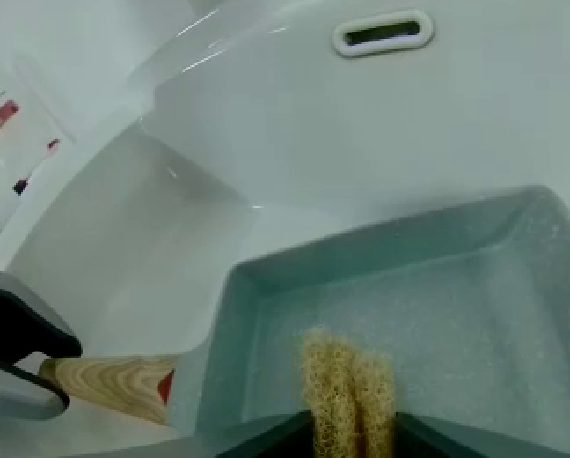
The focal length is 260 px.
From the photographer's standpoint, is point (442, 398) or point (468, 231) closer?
point (442, 398)

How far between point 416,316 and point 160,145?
0.308 m

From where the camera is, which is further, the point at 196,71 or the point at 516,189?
the point at 196,71

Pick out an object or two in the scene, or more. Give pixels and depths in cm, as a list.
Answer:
- folded yellow scrubber (354,435): 7.9 cm

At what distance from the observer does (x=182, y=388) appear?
0.413 feet

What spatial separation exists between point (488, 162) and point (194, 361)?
19.3cm

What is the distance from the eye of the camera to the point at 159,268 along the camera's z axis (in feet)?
0.959

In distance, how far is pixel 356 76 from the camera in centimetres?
14.2

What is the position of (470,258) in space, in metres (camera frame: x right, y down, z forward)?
(0.105, 0.013, 0.127)

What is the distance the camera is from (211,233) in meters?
0.277

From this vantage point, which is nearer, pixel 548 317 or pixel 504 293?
pixel 548 317

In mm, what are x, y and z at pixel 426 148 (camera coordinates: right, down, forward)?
(77, -49, 137)

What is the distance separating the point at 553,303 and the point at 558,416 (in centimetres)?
5.4

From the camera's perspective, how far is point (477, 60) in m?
0.098

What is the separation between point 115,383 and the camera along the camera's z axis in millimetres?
139

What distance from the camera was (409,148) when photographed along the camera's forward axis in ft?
0.473

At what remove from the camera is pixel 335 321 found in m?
0.148

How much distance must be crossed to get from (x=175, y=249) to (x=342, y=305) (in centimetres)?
21.4
